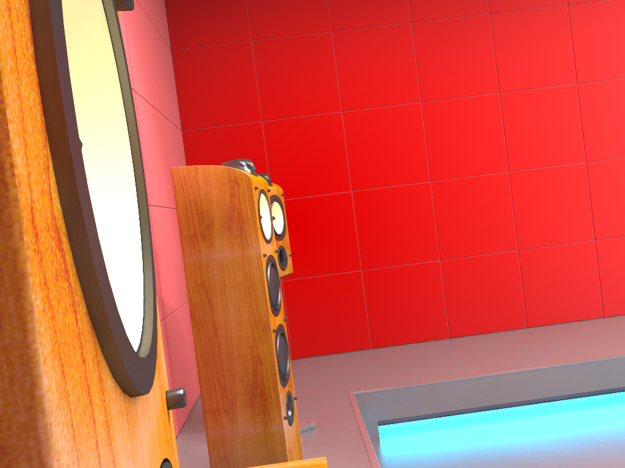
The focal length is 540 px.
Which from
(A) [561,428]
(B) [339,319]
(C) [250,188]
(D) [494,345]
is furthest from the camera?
(B) [339,319]

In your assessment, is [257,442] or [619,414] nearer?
[257,442]

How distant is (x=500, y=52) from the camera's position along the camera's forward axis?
11.1 feet

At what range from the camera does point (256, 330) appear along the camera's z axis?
1513 mm

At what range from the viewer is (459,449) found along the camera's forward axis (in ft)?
7.93

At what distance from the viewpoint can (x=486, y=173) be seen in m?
3.41

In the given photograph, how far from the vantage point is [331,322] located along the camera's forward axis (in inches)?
133

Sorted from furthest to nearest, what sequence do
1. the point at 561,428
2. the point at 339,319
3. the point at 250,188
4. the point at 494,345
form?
the point at 339,319, the point at 494,345, the point at 561,428, the point at 250,188

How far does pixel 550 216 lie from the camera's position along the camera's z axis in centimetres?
343

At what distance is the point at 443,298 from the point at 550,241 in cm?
77

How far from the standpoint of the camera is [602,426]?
2.46 m

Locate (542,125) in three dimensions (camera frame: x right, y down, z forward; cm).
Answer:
(145, -68, 342)

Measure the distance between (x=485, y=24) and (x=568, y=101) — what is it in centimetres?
71

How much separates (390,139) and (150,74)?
1484 mm

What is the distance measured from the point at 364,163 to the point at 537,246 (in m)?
1.22

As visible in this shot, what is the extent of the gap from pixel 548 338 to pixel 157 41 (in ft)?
9.09

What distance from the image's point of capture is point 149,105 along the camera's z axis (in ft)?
8.45

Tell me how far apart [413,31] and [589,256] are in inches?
71.0

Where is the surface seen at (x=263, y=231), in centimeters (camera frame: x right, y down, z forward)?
(-14, -1, 154)

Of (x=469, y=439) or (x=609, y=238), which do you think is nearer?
(x=469, y=439)

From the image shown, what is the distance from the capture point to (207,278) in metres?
1.53

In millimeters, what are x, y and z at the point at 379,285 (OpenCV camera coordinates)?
(419, 323, 3395)

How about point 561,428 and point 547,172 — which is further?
point 547,172
